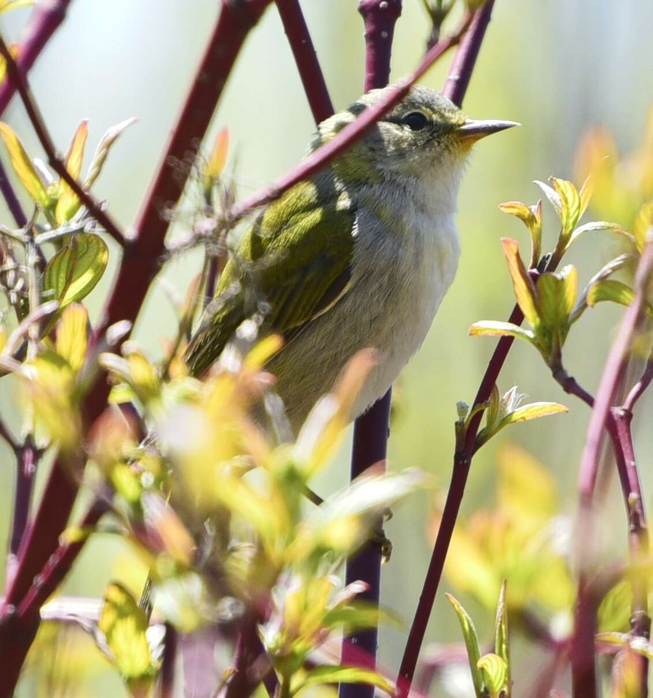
- I'd like the distance from the camera to the bird at x=352, y=253. Report lengths in millimetres.
= 263
